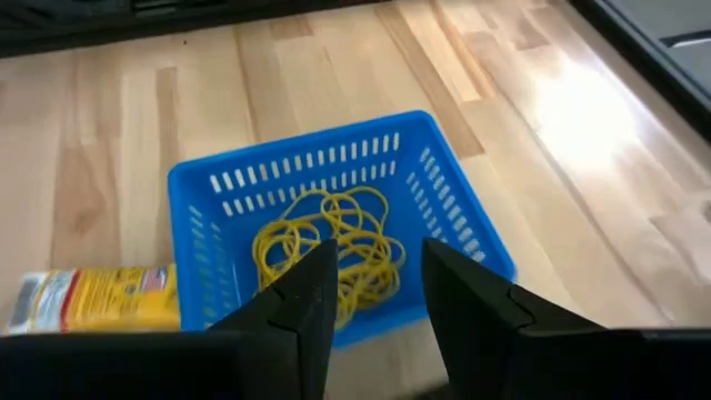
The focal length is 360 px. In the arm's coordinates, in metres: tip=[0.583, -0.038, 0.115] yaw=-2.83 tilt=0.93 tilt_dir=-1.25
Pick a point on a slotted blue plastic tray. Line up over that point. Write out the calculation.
Slotted blue plastic tray: at (458, 231)
Where the gripper would land: (377, 317)
Offset right in the image ~ 0.047 m
Offset up in the image ~ 0.051 m
Image right, in the arm's axes = (cos(yaw), sin(yaw)) = (cos(-2.83), sin(-2.83)) = (-0.952, -0.307)
Image up, in the arm's axes = (-sin(yaw), cos(yaw)) = (0.307, -0.952)
Move = offset right * image right + offset up * image up = 0.047 * (-0.952, -0.307) + 0.051 * (0.307, -0.952) = (-0.029, -0.063) m
Target = tip + move = (0.583, -0.038) + (-0.029, -0.063) = (0.554, -0.101) m
Length of the move = sqrt((-0.029)**2 + (-0.063)**2) = 0.069 m
Lined up before the move (within 0.02 m)? 0.069 >= 0.02, so no
